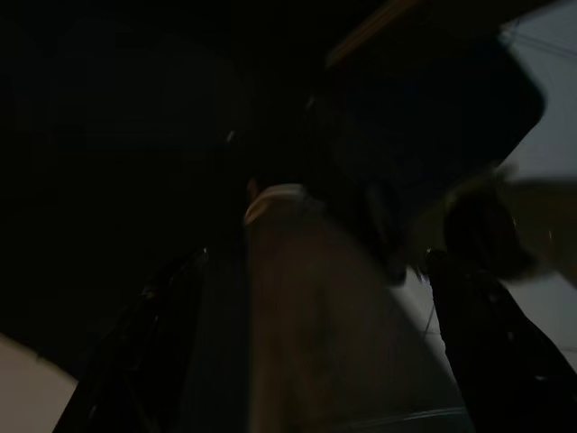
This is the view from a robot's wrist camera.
The spot at pixel column 551, row 250 — depth?
Estimated at 10.2 inches.
The spot at pixel column 555, row 235 — depth?
Estimated at 10.2 inches.
The spot at pixel column 497, row 289 — depth?
Estimated at 3.2 inches.
